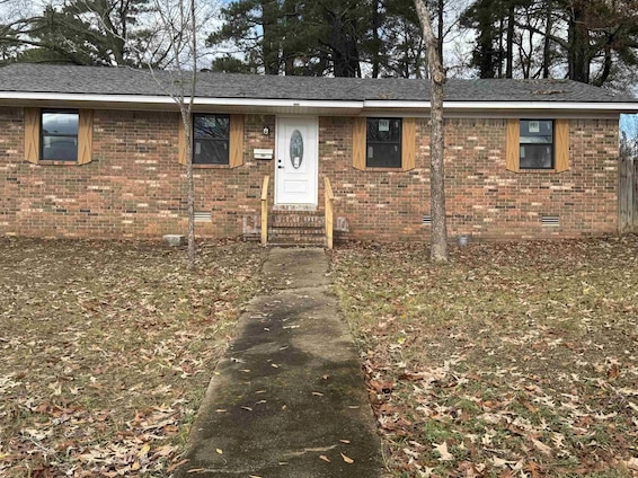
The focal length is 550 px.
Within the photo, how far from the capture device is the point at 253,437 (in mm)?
3080

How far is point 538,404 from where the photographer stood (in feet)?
11.7

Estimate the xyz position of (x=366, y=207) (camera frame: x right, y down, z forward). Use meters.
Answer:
(1.02, -0.66, 11.72)

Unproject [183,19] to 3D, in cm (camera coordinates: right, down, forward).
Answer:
(-222, -359, 887)

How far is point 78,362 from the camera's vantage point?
14.8 feet

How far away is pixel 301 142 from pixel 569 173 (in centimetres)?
577

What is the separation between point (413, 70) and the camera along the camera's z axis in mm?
25105

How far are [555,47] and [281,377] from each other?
82.8 feet

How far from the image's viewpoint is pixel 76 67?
13.6 m

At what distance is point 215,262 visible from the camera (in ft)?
29.2

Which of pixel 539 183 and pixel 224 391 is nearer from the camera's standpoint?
pixel 224 391

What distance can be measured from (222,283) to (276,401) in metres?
3.97

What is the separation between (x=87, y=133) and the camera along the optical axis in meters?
11.3

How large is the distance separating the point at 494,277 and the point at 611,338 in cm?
306

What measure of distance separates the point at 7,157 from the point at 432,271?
8949 millimetres

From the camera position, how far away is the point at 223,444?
119 inches

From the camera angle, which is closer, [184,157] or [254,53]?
[184,157]

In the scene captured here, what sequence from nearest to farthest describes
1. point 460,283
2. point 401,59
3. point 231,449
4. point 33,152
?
point 231,449 → point 460,283 → point 33,152 → point 401,59

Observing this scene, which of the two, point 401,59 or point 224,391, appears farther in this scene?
point 401,59

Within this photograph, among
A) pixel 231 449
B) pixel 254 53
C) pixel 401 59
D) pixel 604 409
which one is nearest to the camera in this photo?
pixel 231 449

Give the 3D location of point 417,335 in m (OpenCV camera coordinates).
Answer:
(0.90, 0.88, 5.03)

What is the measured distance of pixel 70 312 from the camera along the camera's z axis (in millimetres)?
5909

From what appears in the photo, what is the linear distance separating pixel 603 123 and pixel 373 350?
31.9 feet
